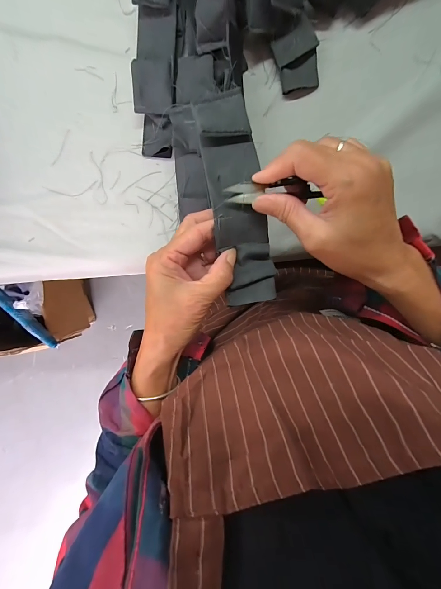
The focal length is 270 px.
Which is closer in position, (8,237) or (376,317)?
(376,317)

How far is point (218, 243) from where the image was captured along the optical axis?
9.22 inches

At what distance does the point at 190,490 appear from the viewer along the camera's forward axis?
0.468 ft

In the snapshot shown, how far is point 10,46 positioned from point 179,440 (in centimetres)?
51.7

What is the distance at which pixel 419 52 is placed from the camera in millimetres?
307

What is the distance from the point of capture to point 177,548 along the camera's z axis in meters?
0.120

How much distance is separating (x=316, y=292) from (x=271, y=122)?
22.7 cm

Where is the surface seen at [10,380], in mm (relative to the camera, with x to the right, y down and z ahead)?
(-1000, 409, 1302)

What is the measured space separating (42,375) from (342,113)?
4.927ft

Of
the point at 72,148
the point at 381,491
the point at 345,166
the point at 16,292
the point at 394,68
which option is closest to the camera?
the point at 381,491

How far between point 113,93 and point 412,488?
47.2cm

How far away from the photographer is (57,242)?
381 millimetres

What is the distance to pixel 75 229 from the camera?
1.225 ft

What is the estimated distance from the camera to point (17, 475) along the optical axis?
144.5 centimetres

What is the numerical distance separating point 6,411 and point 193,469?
1640mm

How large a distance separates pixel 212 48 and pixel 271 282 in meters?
0.273

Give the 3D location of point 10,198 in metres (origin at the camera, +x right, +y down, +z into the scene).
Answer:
(-0.288, -0.132, 0.376)

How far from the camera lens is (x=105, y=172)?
14.14 inches

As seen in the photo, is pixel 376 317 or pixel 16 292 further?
pixel 16 292

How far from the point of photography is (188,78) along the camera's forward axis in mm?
315

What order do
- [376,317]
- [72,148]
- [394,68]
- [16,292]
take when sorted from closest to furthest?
[376,317] < [394,68] < [72,148] < [16,292]

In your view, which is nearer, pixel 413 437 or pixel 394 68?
pixel 413 437

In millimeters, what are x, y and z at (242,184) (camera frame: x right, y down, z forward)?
(18, -87, 218)
